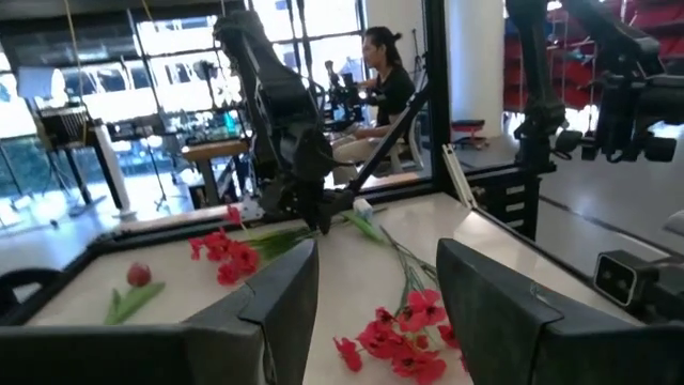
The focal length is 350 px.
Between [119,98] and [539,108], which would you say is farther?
[119,98]

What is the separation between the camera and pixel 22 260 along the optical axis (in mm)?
2606

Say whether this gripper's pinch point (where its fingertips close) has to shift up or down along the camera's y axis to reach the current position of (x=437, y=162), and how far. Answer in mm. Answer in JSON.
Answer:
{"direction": "up", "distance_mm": 92}

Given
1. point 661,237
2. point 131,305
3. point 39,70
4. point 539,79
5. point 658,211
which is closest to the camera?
point 131,305

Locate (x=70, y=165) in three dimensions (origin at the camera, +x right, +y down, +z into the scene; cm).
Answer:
(-273.7, -30.4, 340.0)

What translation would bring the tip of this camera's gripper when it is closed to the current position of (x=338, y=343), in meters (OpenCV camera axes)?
(-0.017, 0.131, 0.241)

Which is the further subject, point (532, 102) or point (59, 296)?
point (532, 102)

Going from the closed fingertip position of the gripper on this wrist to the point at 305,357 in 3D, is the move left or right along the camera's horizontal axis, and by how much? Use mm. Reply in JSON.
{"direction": "left", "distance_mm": 21}

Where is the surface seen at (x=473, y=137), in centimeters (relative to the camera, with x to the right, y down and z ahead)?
(154.0, -70.0, 414.1)

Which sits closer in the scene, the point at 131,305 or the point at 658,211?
the point at 131,305

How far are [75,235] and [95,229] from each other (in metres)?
0.151

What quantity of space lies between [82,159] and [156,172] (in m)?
0.743

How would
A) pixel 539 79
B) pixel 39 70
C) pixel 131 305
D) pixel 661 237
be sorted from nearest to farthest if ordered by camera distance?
pixel 131 305
pixel 539 79
pixel 661 237
pixel 39 70

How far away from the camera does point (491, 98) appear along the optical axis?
157.49 inches

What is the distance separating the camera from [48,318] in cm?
48.9

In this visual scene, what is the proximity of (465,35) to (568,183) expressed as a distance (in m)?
1.918

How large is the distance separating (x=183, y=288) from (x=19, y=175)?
13.683ft

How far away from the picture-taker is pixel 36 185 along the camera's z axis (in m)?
3.461

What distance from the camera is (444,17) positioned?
655mm

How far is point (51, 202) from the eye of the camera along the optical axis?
11.587 feet

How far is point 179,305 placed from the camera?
484 mm

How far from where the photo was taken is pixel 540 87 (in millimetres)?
735

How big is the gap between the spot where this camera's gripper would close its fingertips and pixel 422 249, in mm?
455

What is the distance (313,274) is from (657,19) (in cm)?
419.5

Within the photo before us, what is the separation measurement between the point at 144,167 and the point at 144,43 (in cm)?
118.8

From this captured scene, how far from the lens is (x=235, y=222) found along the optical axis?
0.704 metres

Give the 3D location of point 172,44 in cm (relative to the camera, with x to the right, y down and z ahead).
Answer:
(-166.9, -146.0, 331.1)
